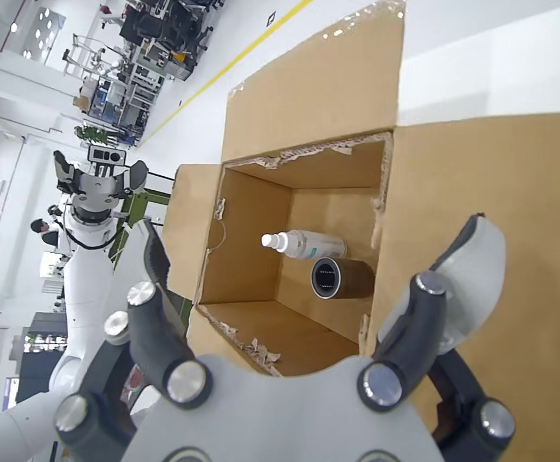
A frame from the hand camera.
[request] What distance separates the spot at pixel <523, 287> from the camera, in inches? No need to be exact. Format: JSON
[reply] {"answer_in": 4}
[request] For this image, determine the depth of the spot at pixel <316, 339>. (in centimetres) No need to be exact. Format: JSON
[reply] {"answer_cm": 36}
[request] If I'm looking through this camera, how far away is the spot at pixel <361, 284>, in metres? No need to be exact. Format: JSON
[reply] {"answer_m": 0.33}
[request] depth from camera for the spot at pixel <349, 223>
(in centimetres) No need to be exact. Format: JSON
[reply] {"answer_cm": 39}
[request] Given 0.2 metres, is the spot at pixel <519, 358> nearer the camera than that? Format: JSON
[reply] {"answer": true}
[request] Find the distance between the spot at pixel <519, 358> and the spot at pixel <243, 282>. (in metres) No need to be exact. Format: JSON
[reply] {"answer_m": 0.39}
